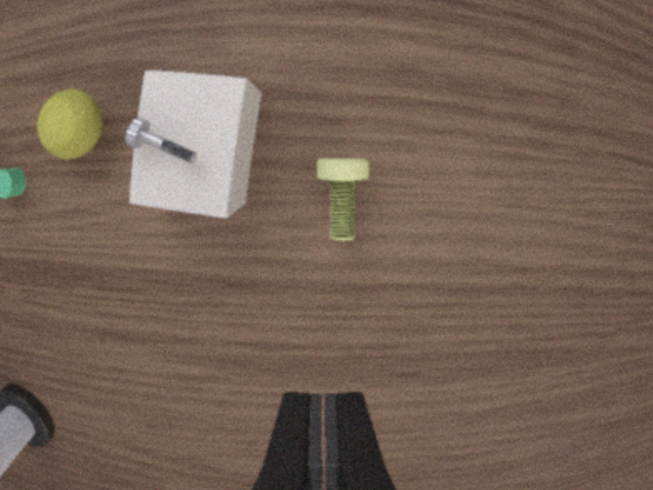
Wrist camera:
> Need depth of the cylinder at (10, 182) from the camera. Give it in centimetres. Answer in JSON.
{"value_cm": 27}
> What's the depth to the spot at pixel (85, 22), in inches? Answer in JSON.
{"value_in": 10}
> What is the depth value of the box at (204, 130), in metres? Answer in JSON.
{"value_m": 0.23}
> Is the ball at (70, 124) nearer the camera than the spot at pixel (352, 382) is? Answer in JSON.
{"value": true}
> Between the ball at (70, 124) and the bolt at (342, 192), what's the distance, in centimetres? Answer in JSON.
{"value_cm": 21}
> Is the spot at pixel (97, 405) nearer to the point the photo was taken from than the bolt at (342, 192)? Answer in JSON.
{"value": false}
